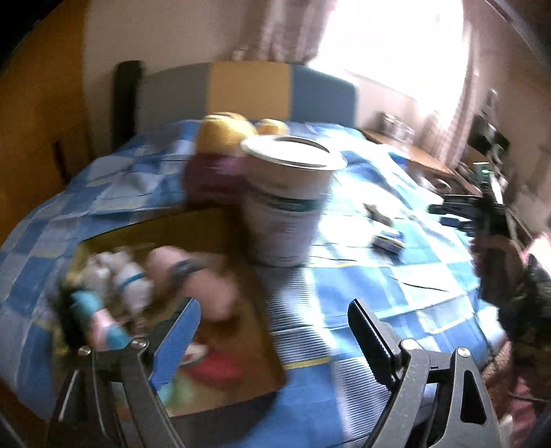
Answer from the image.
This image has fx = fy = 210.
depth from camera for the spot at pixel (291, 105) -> about 83.3 cm
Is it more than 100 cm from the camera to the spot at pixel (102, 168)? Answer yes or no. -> no
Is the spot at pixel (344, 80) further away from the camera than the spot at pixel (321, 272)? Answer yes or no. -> yes
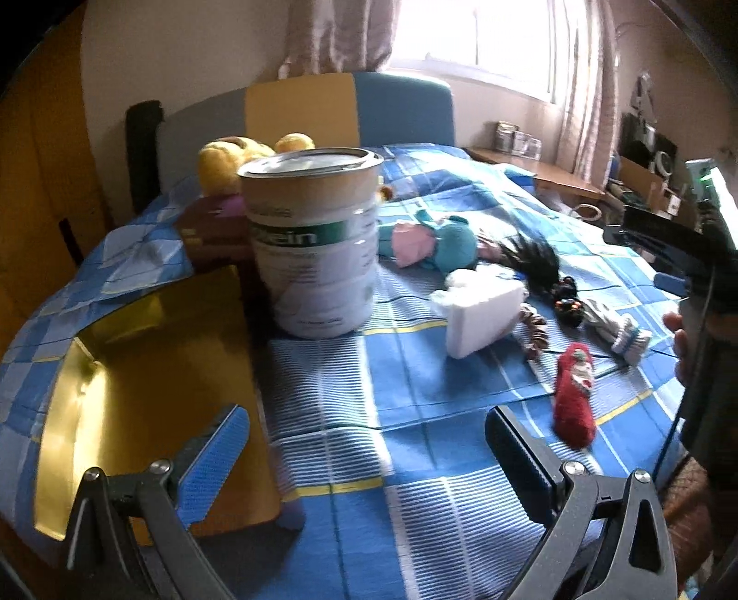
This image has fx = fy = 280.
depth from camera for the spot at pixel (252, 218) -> about 20.9 cm
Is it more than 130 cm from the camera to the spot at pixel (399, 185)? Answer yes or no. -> no
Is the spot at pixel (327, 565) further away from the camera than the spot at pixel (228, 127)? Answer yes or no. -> no
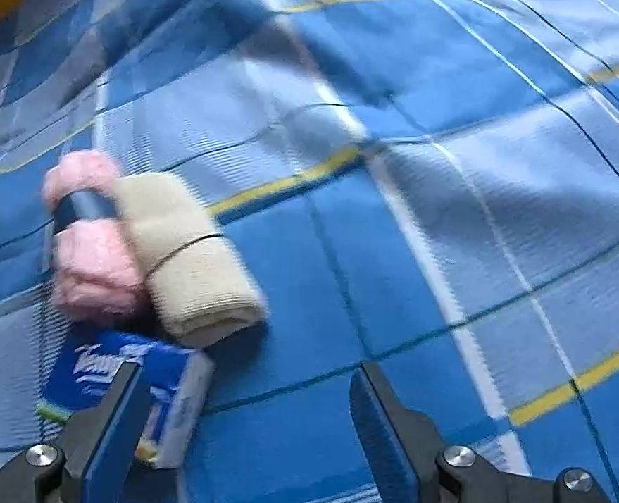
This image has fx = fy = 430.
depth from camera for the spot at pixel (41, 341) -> about 21.3 cm
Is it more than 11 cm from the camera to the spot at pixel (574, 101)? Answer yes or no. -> yes
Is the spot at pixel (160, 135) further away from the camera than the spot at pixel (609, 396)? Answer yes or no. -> yes
